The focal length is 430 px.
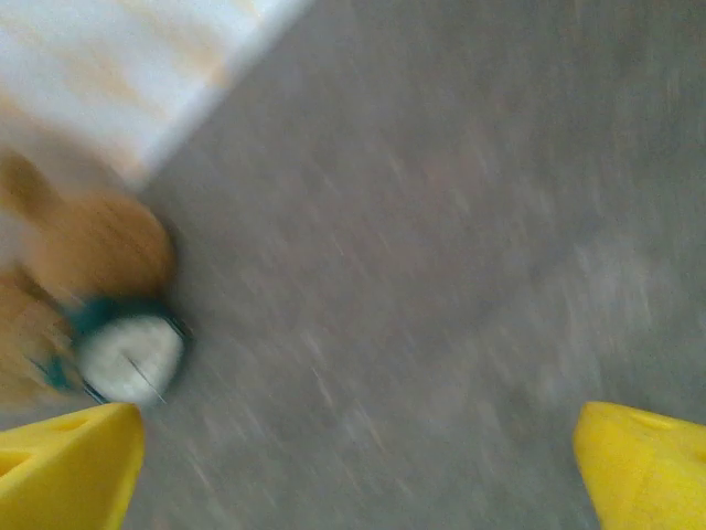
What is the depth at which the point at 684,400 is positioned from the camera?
0.690 feet

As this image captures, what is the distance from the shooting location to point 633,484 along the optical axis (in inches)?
2.97

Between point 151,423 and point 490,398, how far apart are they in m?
0.31

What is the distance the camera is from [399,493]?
267 millimetres

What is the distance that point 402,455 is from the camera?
272 millimetres

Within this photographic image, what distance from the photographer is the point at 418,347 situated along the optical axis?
284mm

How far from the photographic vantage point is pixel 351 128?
0.36m

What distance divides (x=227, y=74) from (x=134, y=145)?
0.421ft

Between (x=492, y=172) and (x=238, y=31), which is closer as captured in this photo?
(x=492, y=172)

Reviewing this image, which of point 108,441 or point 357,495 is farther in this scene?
point 357,495

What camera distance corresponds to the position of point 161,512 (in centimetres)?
36.0

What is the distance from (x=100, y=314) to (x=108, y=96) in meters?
0.22

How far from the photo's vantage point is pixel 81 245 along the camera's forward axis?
353 mm

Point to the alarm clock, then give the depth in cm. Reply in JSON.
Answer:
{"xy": [127, 359], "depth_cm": 35.3}

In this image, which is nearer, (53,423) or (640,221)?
(53,423)

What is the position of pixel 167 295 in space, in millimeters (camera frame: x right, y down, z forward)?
(-187, 33, 423)

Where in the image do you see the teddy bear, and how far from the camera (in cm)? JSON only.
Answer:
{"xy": [94, 248], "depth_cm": 35.4}

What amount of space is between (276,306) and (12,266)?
0.26 m

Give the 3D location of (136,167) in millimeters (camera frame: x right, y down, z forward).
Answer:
(-252, -107, 488)
